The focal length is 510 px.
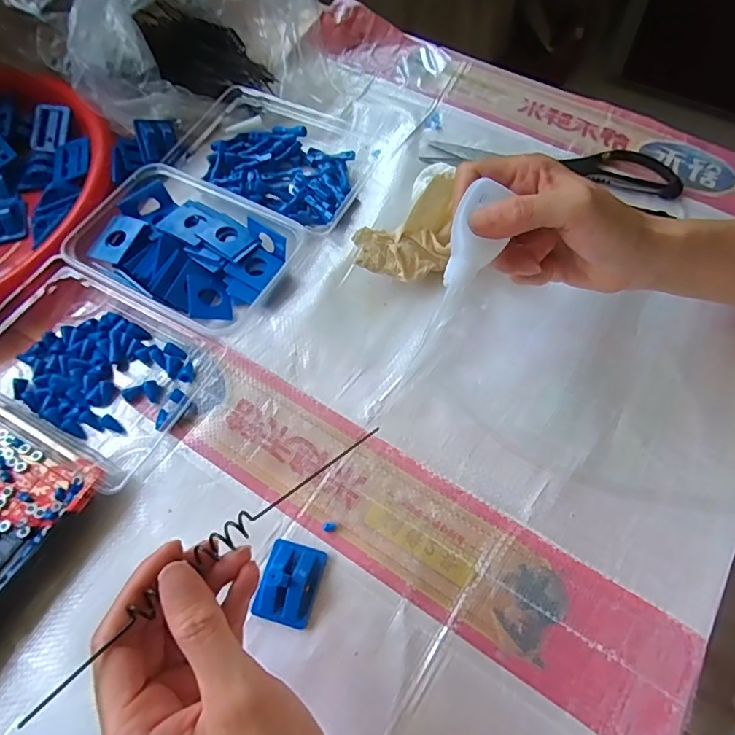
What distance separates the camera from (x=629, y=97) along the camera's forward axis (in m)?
1.654

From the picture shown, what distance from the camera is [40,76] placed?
498 millimetres

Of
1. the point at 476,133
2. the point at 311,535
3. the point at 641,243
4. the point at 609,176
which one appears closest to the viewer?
the point at 641,243

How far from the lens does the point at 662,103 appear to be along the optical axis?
5.219 ft

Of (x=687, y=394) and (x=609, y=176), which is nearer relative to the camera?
(x=687, y=394)

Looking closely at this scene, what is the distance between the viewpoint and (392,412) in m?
0.362

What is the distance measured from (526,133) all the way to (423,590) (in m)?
0.410

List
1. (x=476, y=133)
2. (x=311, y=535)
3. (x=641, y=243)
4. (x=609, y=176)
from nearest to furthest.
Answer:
(x=641, y=243) → (x=311, y=535) → (x=609, y=176) → (x=476, y=133)

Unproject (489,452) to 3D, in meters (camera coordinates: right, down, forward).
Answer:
(0.085, 0.058, 0.346)

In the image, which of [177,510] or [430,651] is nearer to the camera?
[430,651]

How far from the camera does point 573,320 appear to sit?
1.242 ft

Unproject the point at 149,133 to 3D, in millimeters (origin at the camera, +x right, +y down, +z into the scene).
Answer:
(-198, -215, 470)

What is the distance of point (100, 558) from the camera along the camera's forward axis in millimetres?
344

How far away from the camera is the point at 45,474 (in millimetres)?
367

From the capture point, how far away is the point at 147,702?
21.3cm

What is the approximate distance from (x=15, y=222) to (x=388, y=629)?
0.453m

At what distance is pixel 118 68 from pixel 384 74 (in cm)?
25.5

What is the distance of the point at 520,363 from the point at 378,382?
107 millimetres

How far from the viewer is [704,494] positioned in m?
0.320

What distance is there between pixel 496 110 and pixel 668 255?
0.901ft

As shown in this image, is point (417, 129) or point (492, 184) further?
point (417, 129)

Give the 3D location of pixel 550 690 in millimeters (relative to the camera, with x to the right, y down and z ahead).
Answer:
(103, 179, 285)

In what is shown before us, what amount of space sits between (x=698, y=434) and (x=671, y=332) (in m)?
0.081
